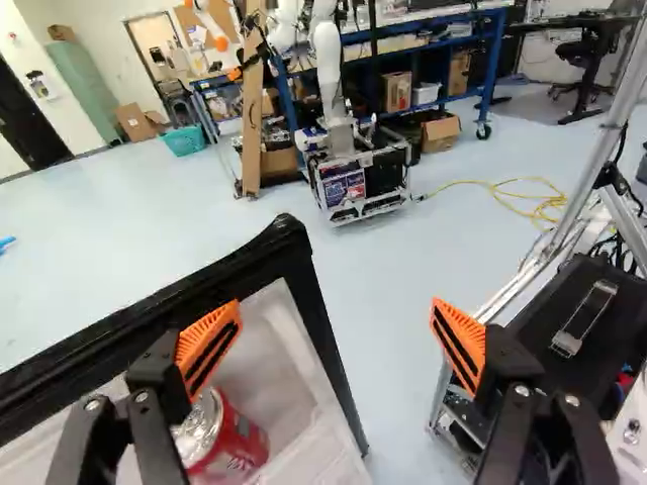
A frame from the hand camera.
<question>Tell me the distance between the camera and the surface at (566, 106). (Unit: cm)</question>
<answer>Roughly 264 cm from the viewpoint.</answer>
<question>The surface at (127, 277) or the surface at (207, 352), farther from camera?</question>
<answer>The surface at (127, 277) is more distant.</answer>
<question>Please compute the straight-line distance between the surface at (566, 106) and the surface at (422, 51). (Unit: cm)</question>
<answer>198 cm or so.</answer>
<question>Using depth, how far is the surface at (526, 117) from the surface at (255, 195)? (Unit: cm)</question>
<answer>They're about 298 cm apart.</answer>
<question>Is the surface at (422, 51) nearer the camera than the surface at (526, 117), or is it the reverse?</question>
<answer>Pretty sure it's the surface at (422, 51).</answer>
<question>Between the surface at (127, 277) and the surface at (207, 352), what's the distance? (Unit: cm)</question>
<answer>It's about 190 cm.</answer>
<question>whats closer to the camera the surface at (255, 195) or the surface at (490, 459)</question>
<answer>The surface at (490, 459) is closer.</answer>
